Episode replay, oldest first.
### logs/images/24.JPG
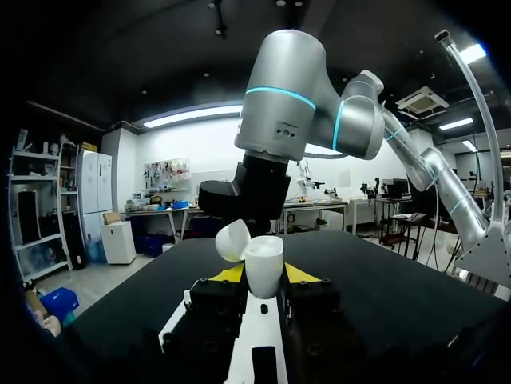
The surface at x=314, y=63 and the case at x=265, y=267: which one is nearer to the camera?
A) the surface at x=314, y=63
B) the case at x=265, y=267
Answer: B) the case at x=265, y=267
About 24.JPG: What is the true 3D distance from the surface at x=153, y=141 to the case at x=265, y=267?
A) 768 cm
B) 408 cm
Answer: B) 408 cm
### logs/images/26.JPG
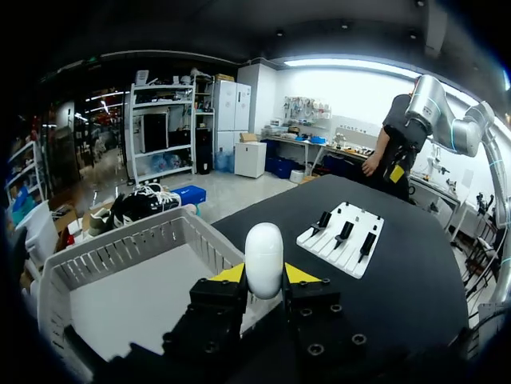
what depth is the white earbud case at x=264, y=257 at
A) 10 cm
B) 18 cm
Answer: A) 10 cm
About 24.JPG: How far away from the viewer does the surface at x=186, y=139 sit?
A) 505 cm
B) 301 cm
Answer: B) 301 cm
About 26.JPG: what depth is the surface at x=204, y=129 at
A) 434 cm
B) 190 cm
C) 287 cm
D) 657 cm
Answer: C) 287 cm
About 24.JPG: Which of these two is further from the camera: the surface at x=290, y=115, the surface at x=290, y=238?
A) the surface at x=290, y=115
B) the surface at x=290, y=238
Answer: B) the surface at x=290, y=238
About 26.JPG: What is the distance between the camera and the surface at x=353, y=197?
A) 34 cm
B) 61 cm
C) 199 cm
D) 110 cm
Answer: B) 61 cm
